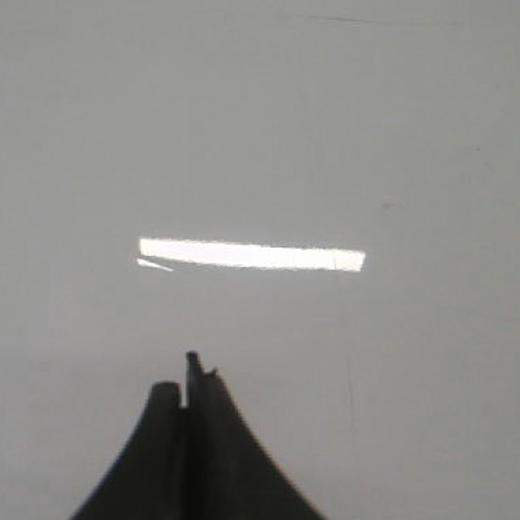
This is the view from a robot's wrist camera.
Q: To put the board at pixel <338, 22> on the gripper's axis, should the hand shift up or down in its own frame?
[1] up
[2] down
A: [1] up
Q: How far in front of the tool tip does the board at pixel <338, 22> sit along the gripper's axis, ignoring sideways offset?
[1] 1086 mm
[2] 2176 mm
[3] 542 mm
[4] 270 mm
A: [4] 270 mm
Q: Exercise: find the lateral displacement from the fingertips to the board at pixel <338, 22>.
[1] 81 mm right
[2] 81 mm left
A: [1] 81 mm right
